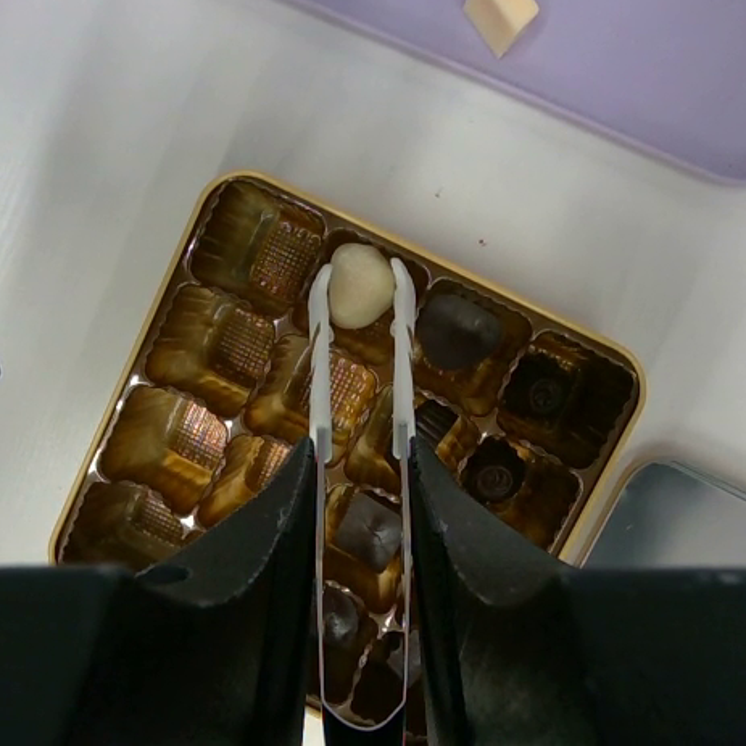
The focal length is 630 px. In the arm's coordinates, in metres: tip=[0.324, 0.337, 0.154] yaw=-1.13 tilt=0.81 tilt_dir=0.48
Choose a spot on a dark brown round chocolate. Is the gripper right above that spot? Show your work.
Dark brown round chocolate: pixel (458, 331)
Going straight down, the gripper lands at: (378, 397)
Gap right in the image ≈ 0.030 m
Gap up in the image ≈ 0.027 m
Image right, in the arm's axes = (cos(yaw), sin(yaw)) = (cos(-1.13), sin(-1.13)) = (0.427, -0.904)
Image up, in the arm's axes = (-sin(yaw), cos(yaw)) = (0.904, 0.427)
Move = gap right × image right + gap up × image up = 0.030 × (0.427, -0.904) + 0.027 × (0.904, 0.427) = (0.037, -0.016) m
New position = tip + move = (0.324, 0.337) + (0.037, -0.016) = (0.361, 0.321) m
Distance to move = √(0.037² + (-0.016)²) = 0.040 m
Lined up (within 0.02 m)? 0.040 ≥ 0.02, so no
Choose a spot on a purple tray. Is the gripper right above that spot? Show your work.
Purple tray: pixel (719, 73)
Going straight down, the gripper lands at: (378, 397)
Gap right in the image ≈ 0.148 m
Gap up in the image ≈ 0.137 m
Image right, in the arm's axes = (cos(yaw), sin(yaw)) = (cos(-1.13), sin(-1.13)) = (0.427, -0.904)
Image up, in the arm's axes = (-sin(yaw), cos(yaw)) = (0.904, 0.427)
Move = gap right × image right + gap up × image up = 0.148 × (0.427, -0.904) + 0.137 × (0.904, 0.427) = (0.187, -0.075) m
New position = tip + move = (0.324, 0.337) + (0.187, -0.075) = (0.511, 0.262) m
Distance to move = √(0.187² + (-0.075)²) = 0.201 m
Lined up (within 0.02 m)? 0.201 ≥ 0.02, so no
